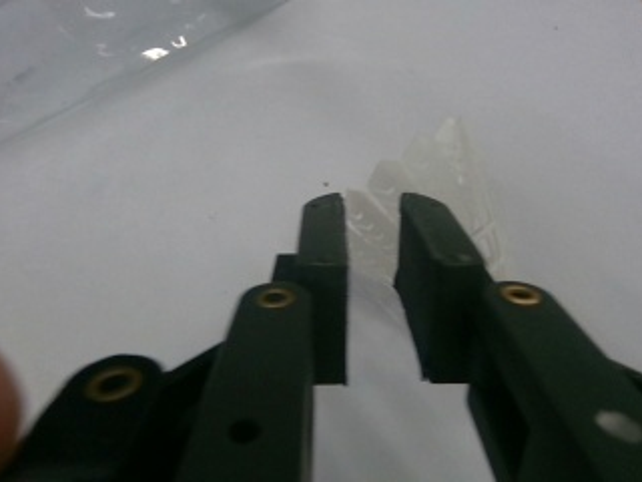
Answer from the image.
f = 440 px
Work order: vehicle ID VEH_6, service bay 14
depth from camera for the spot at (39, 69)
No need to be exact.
9 in
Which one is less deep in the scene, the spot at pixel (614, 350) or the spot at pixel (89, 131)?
the spot at pixel (614, 350)
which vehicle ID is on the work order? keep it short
VEH_6
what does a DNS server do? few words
Translates domain names to IP addresses
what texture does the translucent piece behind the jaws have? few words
Ridged, with a scalloped edge
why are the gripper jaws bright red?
They aren't red, the jaws are black.
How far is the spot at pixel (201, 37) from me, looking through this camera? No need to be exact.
9 in
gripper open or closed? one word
Open
